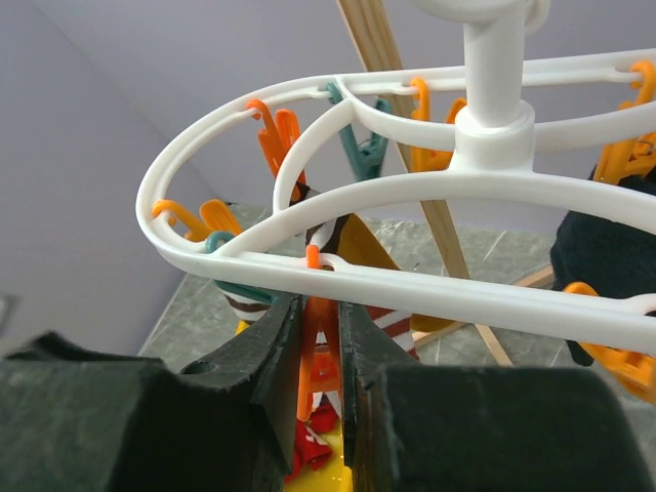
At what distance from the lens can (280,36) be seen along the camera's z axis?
51.9cm

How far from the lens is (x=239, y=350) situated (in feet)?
0.286

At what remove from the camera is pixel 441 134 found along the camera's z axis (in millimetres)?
142

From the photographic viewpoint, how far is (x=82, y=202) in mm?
748

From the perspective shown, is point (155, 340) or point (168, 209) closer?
point (168, 209)

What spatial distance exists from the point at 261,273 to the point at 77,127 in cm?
77.9

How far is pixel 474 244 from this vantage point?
0.655 metres

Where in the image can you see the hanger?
(493, 123)

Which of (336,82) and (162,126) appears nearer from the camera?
(336,82)

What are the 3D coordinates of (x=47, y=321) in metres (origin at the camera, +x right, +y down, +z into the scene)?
(-0.520, 0.140, 0.718)

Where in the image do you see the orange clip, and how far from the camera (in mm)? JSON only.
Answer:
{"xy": [320, 359], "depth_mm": 144}

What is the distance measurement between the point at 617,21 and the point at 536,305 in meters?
0.386

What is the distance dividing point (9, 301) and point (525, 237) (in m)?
0.850

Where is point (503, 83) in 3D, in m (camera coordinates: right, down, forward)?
(0.046, -0.044, 0.110)

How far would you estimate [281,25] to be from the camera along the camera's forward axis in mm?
502

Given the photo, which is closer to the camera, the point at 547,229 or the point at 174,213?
the point at 174,213

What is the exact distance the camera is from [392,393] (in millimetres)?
33

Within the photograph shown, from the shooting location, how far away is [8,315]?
2.194 feet

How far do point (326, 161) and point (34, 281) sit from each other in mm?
550
